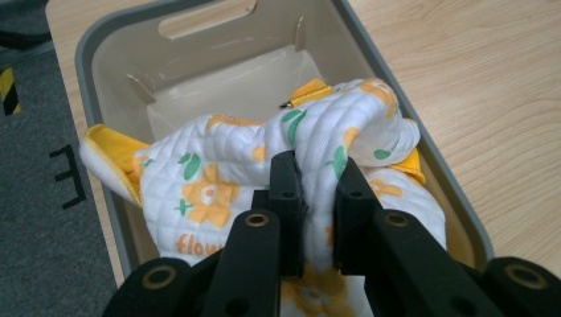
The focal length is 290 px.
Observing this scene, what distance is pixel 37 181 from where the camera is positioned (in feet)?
2.808

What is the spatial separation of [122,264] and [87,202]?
84.4 centimetres

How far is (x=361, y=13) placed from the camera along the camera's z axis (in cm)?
31.6

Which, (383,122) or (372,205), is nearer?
(372,205)

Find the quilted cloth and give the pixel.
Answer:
(265, 141)

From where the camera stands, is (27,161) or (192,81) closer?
(192,81)

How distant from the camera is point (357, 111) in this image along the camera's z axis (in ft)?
0.342

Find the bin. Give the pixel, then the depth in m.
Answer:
(199, 50), 0.261 m

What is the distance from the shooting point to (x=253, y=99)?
11.16 inches

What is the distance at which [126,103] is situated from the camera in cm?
23.6

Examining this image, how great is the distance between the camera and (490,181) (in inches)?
10.26

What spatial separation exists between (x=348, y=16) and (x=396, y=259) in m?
0.196

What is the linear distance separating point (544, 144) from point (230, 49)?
0.313 metres

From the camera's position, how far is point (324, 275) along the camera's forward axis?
9.0cm

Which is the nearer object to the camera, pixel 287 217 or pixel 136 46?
pixel 287 217

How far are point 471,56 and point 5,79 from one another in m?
1.301

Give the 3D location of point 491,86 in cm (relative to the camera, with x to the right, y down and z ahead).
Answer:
(21.5, -7.4, 29.0)

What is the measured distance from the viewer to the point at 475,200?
256 millimetres

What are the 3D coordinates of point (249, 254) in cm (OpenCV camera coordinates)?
(-0.7, 2.0, 6.1)
